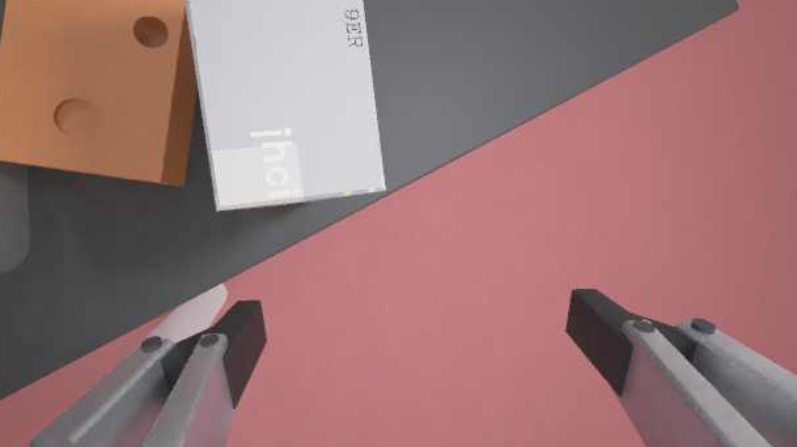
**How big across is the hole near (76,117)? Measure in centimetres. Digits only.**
2.2

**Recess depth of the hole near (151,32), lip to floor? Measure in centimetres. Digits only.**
1.2

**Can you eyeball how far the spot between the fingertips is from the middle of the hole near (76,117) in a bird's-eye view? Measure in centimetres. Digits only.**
17.7

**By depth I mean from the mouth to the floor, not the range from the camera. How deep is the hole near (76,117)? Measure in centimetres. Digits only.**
0.4

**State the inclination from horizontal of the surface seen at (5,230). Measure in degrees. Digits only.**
90

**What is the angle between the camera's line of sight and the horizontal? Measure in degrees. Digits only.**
72

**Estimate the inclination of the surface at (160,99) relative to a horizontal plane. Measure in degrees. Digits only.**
0

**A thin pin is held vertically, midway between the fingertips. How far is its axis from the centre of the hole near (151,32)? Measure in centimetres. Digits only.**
18.1

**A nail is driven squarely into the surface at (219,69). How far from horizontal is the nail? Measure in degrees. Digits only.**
90

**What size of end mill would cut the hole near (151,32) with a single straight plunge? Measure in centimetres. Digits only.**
1.8

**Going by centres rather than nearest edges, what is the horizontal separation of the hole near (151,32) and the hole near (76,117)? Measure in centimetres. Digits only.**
6.5

